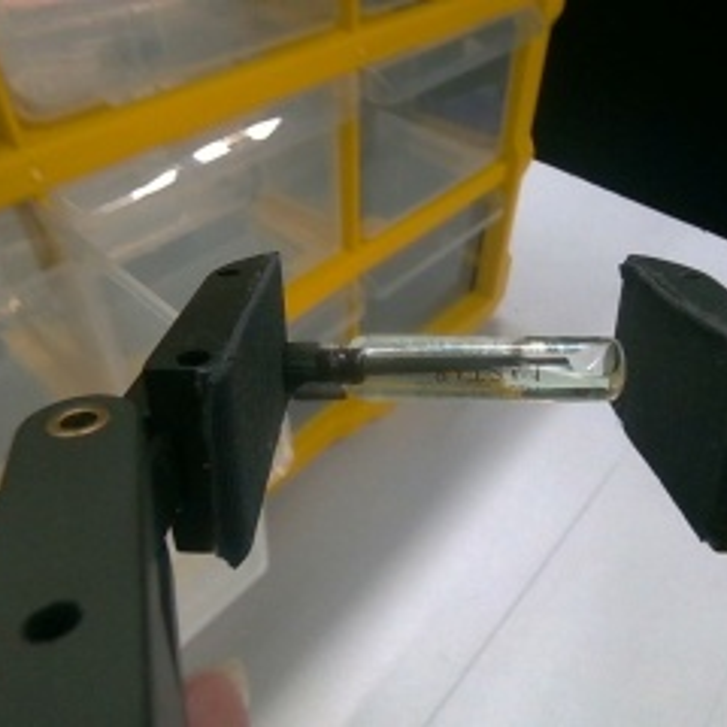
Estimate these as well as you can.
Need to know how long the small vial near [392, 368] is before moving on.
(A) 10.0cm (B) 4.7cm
B
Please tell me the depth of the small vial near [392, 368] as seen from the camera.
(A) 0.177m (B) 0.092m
B
